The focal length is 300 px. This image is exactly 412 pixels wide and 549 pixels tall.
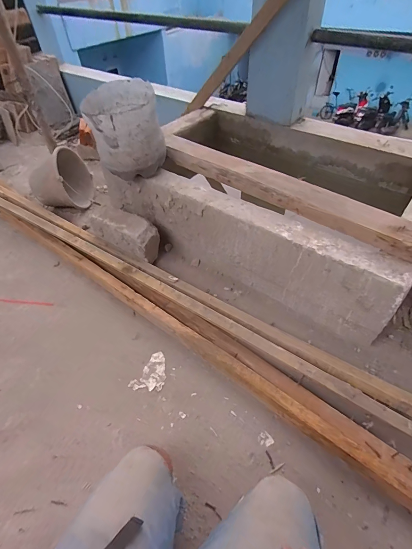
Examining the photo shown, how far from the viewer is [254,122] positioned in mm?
1497

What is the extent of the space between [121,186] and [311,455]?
3.821 ft

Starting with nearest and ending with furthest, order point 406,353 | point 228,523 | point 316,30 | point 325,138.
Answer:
point 228,523 < point 406,353 < point 316,30 < point 325,138

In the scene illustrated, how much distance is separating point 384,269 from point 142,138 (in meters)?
0.836

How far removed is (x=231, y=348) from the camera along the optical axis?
37.79 inches

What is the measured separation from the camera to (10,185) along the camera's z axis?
177.8cm

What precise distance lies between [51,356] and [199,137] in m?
1.240

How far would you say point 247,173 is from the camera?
1.045 m

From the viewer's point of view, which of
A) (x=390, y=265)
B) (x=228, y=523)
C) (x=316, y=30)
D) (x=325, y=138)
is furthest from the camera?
(x=325, y=138)

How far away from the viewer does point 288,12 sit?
3.819 feet

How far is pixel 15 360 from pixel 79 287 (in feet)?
1.086

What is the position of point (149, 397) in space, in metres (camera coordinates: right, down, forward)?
(-0.166, 0.361, 0.884)

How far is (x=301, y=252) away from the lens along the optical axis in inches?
34.53

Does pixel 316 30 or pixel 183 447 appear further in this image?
pixel 316 30

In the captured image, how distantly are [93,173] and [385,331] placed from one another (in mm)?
1694

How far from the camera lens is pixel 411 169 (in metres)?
1.199

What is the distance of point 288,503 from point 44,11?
2923mm

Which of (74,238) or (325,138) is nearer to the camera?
(74,238)

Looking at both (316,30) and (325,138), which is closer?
(316,30)

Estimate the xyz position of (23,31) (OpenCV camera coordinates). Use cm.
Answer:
(-119.9, -159.8, 198.1)

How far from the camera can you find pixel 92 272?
1.207 meters

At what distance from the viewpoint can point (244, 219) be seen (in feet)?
3.119

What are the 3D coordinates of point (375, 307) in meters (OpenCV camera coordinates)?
(0.463, 0.091, 0.822)
